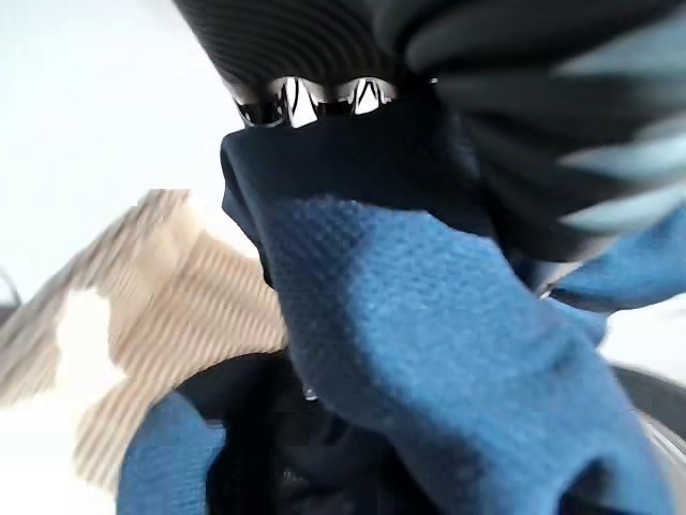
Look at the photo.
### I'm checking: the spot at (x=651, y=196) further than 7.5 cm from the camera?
No

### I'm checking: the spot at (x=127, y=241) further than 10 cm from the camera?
Yes

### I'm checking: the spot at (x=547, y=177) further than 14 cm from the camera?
No

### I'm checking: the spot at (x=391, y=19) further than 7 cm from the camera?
No

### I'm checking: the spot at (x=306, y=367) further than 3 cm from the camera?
Yes

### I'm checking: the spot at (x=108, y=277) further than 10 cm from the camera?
Yes

